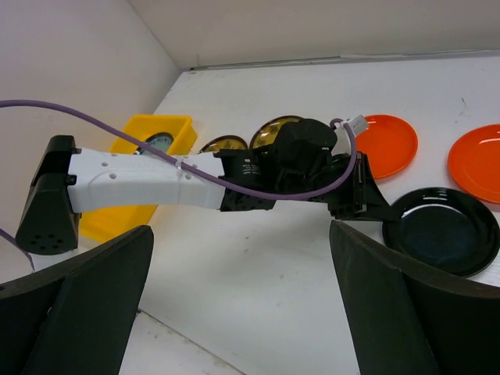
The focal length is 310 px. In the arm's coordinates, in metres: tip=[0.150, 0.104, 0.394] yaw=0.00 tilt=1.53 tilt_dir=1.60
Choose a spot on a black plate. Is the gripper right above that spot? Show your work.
Black plate: pixel (445, 230)
Going straight down, the gripper lands at: (357, 353)
Error right in the picture ≈ 0.161 m
Error up in the picture ≈ 0.152 m
Picture right, in the arm's axes = (cos(yaw), sin(yaw)) = (cos(0.00), sin(0.00)) = (1.000, 0.000)
Picture up, in the arm's axes = (-sin(yaw), cos(yaw)) = (0.000, 1.000)
Move = error right · picture right + error up · picture up = 0.161 · (1.000, 0.000) + 0.152 · (0.000, 1.000) = (0.161, 0.152) m
Goal = tip + move = (0.150, 0.104) + (0.161, 0.152) = (0.311, 0.256) m
Distance to move = √(0.161² + 0.152²) = 0.221 m
Lined up (within 0.02 m)? 0.221 ≥ 0.02, so no
